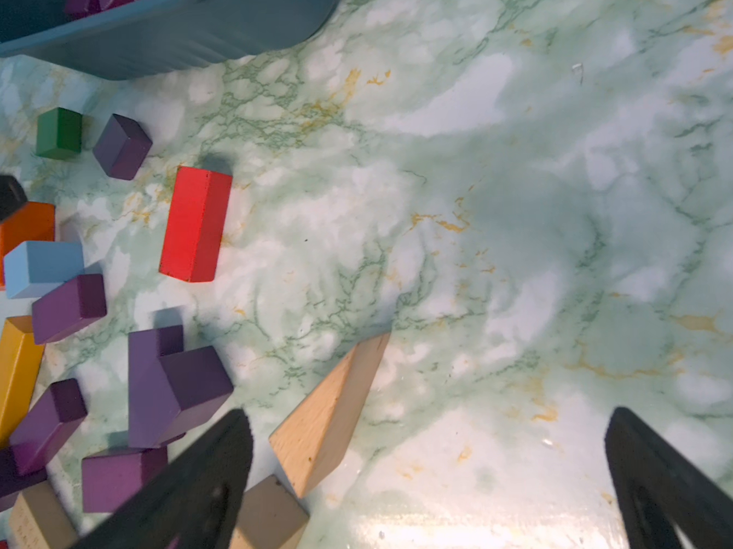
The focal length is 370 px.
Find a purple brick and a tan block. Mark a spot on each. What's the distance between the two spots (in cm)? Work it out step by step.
Purple brick: pixel (53, 420), depth ≈ 23.6 cm
Tan block: pixel (312, 436), depth ≈ 14.6 cm
Difference across the image ≈ 19.8 cm
Depth difference = 23.6 - 14.6 = 9.0 cm
Straight-line distance = √(difference across the image² + depth difference²) = √(19.8² + 9.0²) = 21.7 cm
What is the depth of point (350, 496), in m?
0.169
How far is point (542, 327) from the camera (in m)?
0.147
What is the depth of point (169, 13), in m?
0.161
